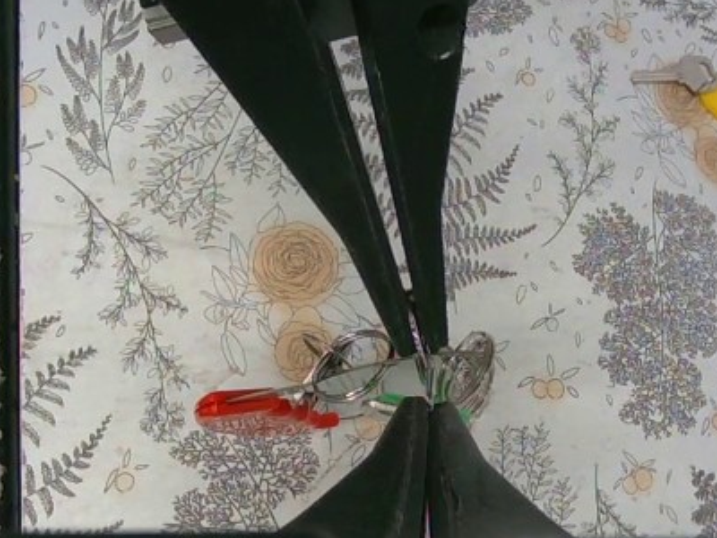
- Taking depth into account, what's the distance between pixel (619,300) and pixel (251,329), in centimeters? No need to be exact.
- 18 cm.
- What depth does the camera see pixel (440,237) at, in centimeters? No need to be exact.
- 15 cm.
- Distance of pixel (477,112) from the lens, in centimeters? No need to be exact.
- 36 cm.
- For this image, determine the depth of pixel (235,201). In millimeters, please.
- 327 mm.
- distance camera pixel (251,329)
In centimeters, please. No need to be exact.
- 31 cm.
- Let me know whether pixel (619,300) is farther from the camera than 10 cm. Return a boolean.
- True
